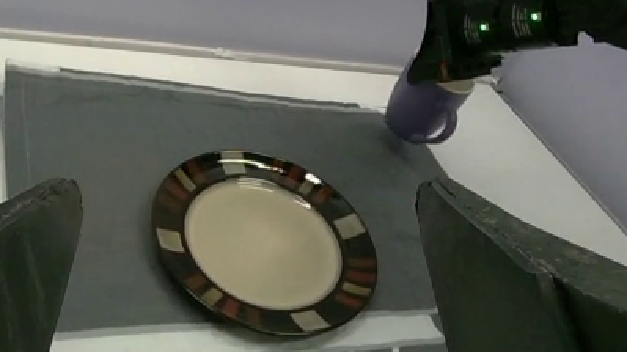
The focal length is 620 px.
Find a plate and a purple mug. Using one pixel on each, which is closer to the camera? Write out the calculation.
Plate: pixel (260, 238), depth ≈ 59.0 cm
Purple mug: pixel (420, 115), depth ≈ 72.4 cm
Compare the depths: 59.0 < 72.4
Answer: plate
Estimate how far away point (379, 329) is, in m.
0.561
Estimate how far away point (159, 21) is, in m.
0.802
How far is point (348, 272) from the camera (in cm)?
58.5
